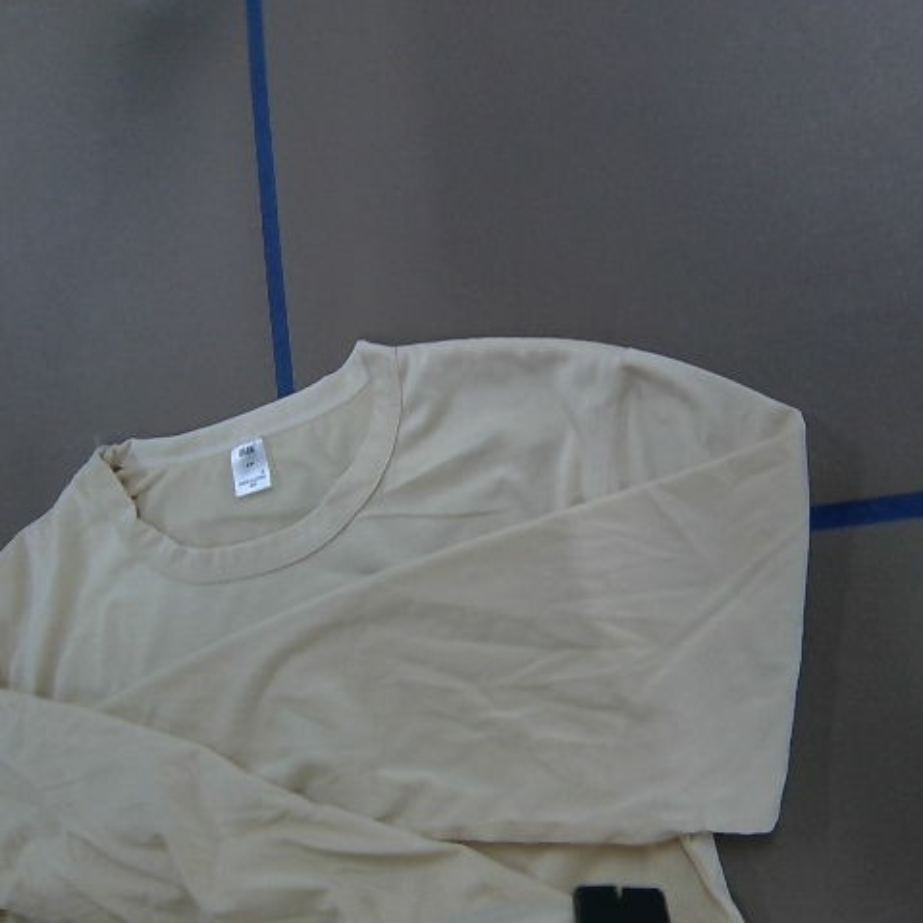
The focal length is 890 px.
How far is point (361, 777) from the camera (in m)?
0.413
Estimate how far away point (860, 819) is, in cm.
34.4
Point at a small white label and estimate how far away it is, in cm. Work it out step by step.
Location: (251, 465)
Endpoints: (245, 445), (254, 492)
Size in pixels = √((254 − 245)² + (492 − 445)²) = 48 px
Real size ≈ 2.5 cm
Distance = focal length × real size ÷ size in pixels = 890 × 2.5 ÷ 48 = 46.4 cm
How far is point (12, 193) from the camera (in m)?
0.529
